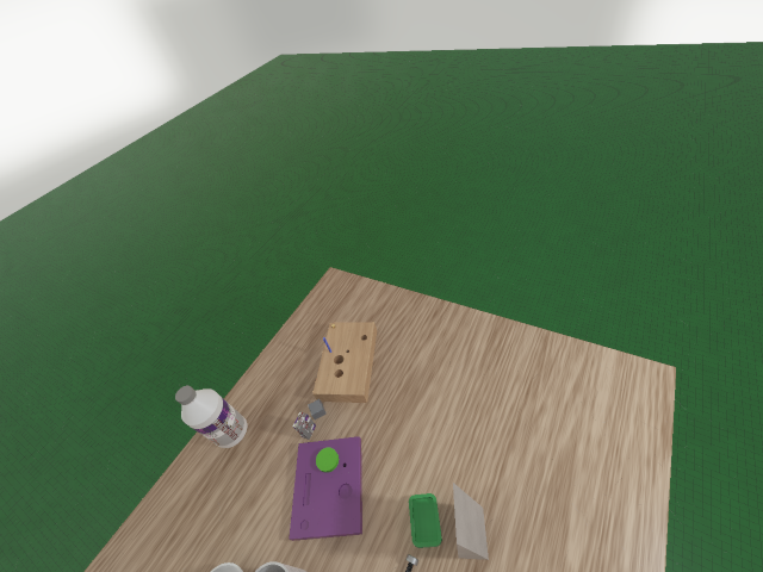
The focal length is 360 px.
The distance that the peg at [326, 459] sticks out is 1.0 centimetres.
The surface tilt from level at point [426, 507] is 1°.
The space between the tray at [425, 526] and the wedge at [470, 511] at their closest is 2.4 centimetres.
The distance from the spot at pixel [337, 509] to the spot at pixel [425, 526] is 14.7 centimetres.
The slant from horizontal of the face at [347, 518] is 0°.
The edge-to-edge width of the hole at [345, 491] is 2.4 centimetres.
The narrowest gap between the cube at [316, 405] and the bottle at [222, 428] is 13.8 centimetres.
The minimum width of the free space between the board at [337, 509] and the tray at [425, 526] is 8.2 centimetres.
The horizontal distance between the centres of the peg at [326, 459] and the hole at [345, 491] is 6.3 centimetres.
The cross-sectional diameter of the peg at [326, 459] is 4.1 centimetres.
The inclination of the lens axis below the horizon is 47°.
